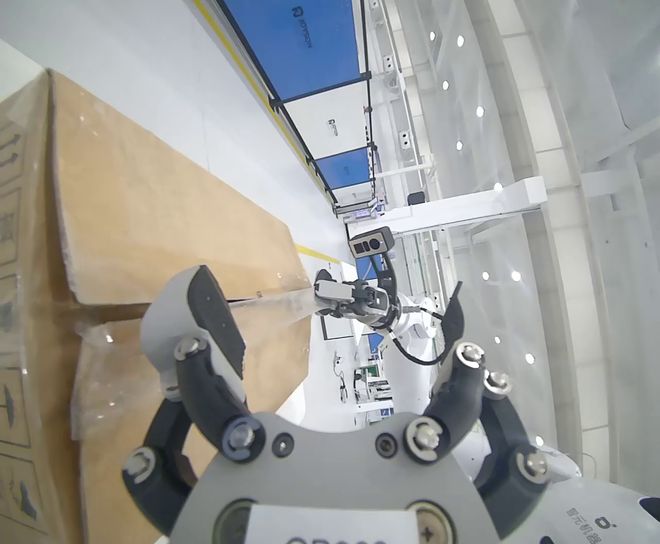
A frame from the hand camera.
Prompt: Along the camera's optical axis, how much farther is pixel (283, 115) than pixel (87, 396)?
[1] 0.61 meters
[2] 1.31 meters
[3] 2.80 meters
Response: [3] 2.80 meters

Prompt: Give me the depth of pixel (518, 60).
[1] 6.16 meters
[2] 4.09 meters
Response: [2] 4.09 meters

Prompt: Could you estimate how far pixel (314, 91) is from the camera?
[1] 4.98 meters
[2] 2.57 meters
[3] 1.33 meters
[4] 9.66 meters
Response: [2] 2.57 meters

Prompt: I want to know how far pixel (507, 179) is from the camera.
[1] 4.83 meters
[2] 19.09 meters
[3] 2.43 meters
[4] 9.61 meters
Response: [1] 4.83 meters

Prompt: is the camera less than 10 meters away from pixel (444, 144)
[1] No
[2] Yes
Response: [2] Yes

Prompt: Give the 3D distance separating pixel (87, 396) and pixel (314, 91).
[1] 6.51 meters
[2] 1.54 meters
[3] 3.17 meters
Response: [3] 3.17 meters

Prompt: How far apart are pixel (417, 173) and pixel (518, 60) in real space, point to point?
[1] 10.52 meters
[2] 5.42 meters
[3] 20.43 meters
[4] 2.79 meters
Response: [4] 2.79 meters

